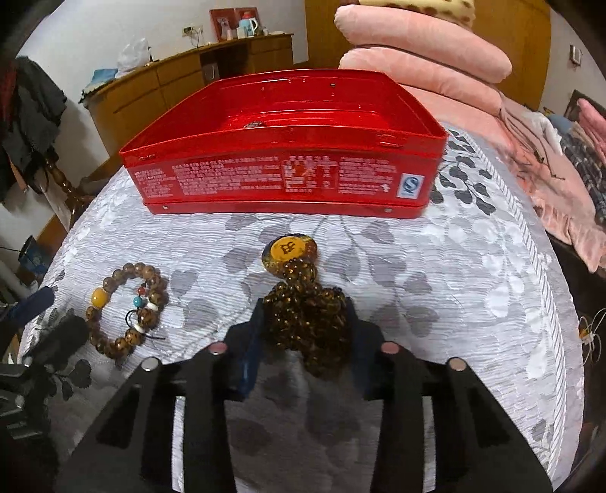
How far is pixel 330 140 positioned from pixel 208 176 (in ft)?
0.282

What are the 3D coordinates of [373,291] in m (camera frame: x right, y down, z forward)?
(0.040, 0.024, 0.129)

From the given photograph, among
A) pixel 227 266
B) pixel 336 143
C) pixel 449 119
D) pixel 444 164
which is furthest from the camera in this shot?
pixel 449 119

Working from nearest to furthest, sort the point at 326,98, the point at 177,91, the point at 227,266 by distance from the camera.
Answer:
the point at 227,266, the point at 326,98, the point at 177,91

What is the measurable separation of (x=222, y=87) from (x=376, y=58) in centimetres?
64.4

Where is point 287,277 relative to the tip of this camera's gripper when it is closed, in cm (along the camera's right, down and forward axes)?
(-1.0, -2.1, -0.7)

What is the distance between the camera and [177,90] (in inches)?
45.13

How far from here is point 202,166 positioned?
0.140 meters

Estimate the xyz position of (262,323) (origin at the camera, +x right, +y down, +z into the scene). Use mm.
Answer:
(-18, 32, 97)

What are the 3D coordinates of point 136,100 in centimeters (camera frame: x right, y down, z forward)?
(-102.7, -91.3, 92.8)

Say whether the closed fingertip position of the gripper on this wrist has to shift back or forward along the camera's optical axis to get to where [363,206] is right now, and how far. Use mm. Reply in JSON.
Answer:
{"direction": "forward", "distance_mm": 28}

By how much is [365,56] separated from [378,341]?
906 mm

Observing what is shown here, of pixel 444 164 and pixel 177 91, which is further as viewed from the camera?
pixel 177 91

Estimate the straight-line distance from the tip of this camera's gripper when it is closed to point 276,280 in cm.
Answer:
2.6

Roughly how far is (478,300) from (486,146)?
0.920 ft

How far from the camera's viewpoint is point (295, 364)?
0.107m

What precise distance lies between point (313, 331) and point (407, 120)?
0.207 metres

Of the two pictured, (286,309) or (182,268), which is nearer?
(286,309)

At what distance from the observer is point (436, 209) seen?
0.166 m

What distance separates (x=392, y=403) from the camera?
5.2cm

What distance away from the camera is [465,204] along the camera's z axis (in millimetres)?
169

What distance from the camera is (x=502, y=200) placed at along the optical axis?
17.3 cm

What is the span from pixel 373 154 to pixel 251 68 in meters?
2.267

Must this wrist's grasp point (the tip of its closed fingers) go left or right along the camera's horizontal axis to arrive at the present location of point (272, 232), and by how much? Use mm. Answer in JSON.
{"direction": "left", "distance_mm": 23}

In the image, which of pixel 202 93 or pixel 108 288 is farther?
pixel 202 93

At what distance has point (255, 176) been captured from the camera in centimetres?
14.5

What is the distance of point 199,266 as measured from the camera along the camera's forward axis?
147 mm
